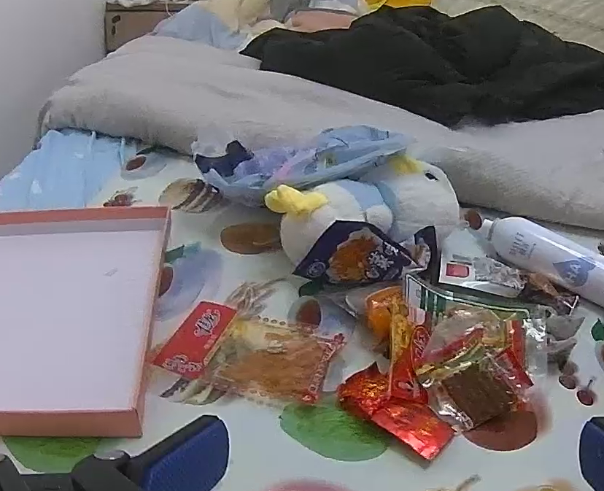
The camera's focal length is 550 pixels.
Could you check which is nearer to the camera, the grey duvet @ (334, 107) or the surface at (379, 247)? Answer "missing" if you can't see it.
the surface at (379, 247)

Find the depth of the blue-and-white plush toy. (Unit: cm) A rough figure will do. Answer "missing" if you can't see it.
60 centimetres

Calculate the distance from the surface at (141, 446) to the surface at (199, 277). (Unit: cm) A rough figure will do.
23 centimetres

